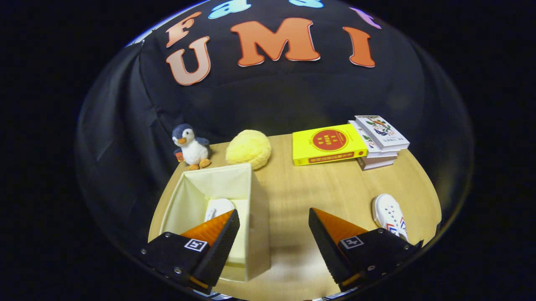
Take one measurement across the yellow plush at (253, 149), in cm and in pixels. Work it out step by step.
Real size ≈ 14.5 cm
Opposite edges: (229, 144), (270, 153)
Size in pixels = √((270 - 229)² + (153 - 144)²) = 42 px
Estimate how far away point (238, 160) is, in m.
0.439
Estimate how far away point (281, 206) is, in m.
0.362
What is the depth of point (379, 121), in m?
0.463
